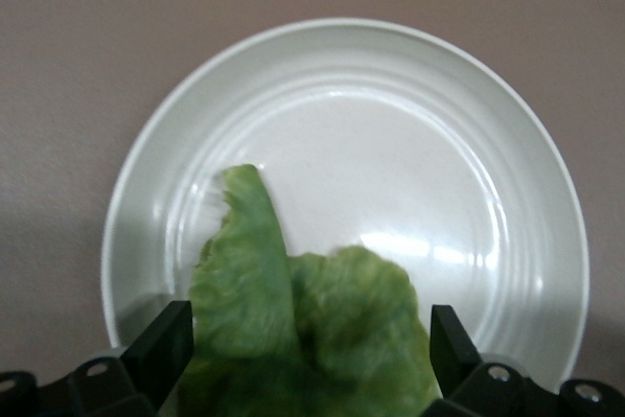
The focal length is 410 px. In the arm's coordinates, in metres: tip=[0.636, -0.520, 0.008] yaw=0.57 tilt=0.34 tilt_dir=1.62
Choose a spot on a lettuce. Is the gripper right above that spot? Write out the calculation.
Lettuce: at (314, 323)
Spot straight below the gripper: (312, 323)
Gap right in the image ≈ 0.001 m
Gap up in the image ≈ -0.001 m
Image right, in the arm's axes = (cos(yaw), sin(yaw)) = (cos(0.57), sin(0.57)) = (0.842, 0.540)
Image up, in the arm's axes = (-sin(yaw), cos(yaw)) = (-0.540, 0.842)
Move = gap right · image right + gap up · image up = 0.001 · (0.842, 0.540) + (-0.001) · (-0.540, 0.842) = (0.001, 0.000) m
Goal = tip + move = (0.636, -0.520) + (0.001, 0.000) = (0.637, -0.520) m
Length of the move = √(0.001² + 0.000²) = 0.001 m
Lined up (within 0.02 m)? 0.001 < 0.02, so yes
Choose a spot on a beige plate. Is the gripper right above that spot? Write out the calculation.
Beige plate: at (418, 156)
Spot straight below the gripper: (312, 323)
Gap right in the image ≈ 0.052 m
Gap up in the image ≈ 0.072 m
Image right, in the arm's axes = (cos(yaw), sin(yaw)) = (cos(0.57), sin(0.57)) = (0.842, 0.540)
Image up, in the arm's axes = (-sin(yaw), cos(yaw)) = (-0.540, 0.842)
Move = gap right · image right + gap up · image up = 0.052 · (0.842, 0.540) + 0.072 · (-0.540, 0.842) = (0.005, 0.089) m
Goal = tip + move = (0.636, -0.520) + (0.005, 0.089) = (0.641, -0.431) m
Length of the move = √(0.005² + 0.089²) = 0.089 m
Lined up (within 0.02 m)? 0.089 ≥ 0.02, so no
